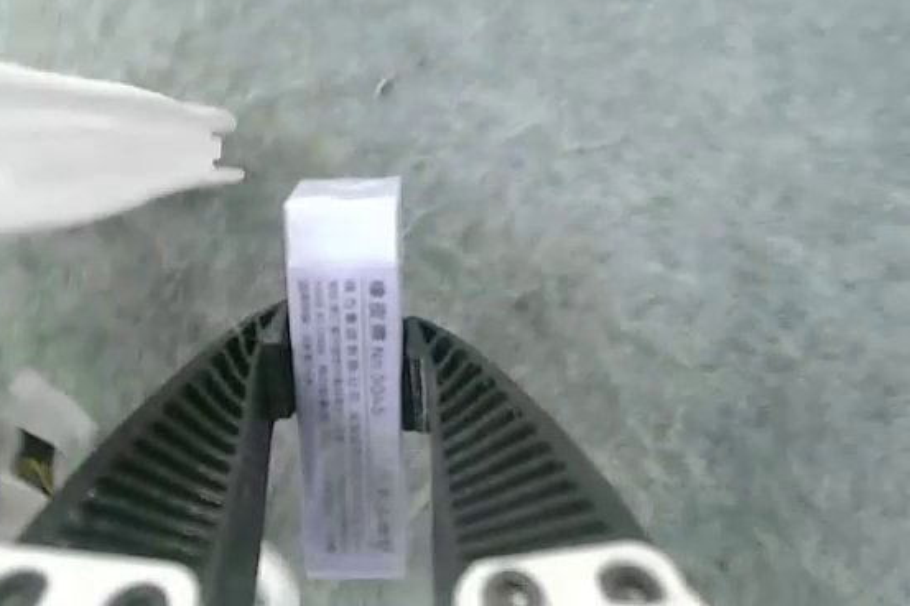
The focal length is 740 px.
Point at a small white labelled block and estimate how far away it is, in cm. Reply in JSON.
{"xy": [343, 269], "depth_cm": 11.2}
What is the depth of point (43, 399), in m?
0.217
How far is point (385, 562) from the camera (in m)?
0.125
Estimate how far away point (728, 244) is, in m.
0.250
